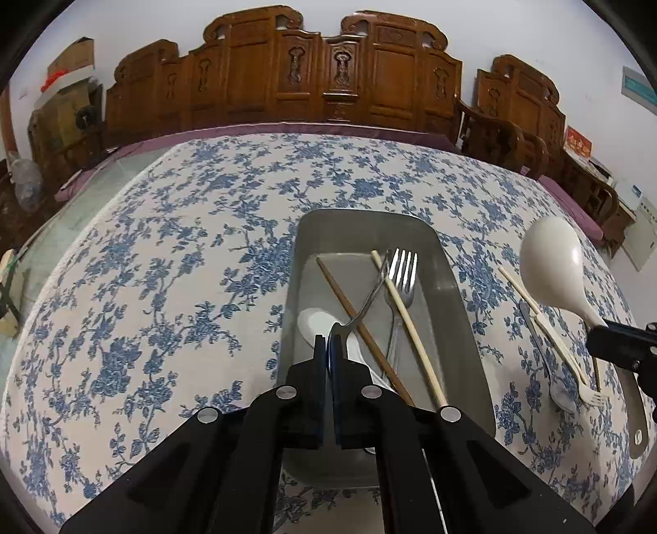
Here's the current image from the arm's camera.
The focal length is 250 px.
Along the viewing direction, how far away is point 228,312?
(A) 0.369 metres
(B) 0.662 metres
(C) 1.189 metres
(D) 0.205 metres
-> D
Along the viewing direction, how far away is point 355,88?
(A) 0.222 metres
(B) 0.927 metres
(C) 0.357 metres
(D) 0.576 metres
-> B
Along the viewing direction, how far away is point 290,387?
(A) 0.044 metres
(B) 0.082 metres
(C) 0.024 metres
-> B
